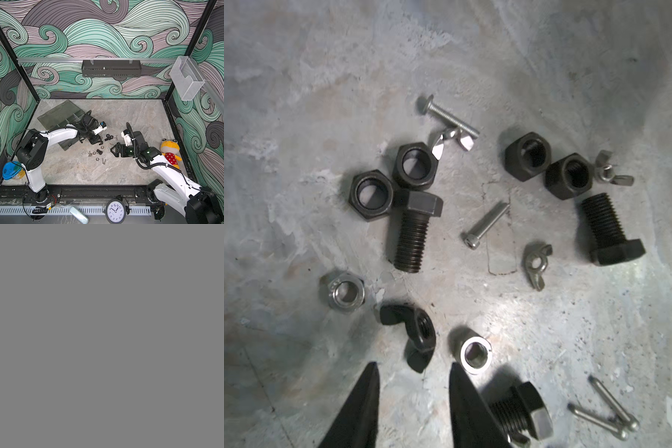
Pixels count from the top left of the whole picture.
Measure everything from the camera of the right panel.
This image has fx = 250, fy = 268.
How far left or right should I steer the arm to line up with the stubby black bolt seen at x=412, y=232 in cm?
0.2 centimetres to the left, roughly.
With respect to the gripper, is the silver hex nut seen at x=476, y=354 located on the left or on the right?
I'm going with right.
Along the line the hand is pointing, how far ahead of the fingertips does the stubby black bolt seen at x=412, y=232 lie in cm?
Roughly 5.3 centimetres ahead of the tips.
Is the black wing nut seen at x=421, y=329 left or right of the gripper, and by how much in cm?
About 0.3 centimetres to the right.
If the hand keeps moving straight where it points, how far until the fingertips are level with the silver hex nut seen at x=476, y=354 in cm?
Roughly 3.9 centimetres ahead of the tips.
